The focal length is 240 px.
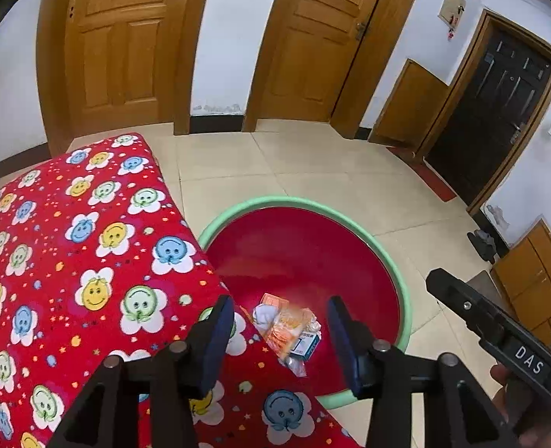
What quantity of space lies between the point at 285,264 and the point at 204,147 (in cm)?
114.7

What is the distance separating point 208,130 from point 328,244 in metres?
1.340

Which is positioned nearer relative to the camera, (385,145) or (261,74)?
(261,74)

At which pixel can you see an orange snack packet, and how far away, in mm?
(292, 328), 375 mm

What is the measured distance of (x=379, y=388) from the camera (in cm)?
5.6

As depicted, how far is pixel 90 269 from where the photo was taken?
0.149 m

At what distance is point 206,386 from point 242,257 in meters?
0.260

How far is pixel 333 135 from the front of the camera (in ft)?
6.046

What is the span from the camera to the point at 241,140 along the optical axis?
143.3cm

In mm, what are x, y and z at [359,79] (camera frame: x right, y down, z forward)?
(655, -1164, 1565)

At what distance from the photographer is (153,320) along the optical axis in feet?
0.457

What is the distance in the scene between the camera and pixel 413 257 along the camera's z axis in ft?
3.541

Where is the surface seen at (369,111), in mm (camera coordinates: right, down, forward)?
(765, -941, 1711)

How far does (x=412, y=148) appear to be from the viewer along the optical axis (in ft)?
6.970

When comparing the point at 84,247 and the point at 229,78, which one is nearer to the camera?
the point at 84,247

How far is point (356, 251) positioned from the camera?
309 mm

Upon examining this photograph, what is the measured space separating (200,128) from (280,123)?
65.0cm

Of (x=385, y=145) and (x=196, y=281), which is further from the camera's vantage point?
(x=385, y=145)
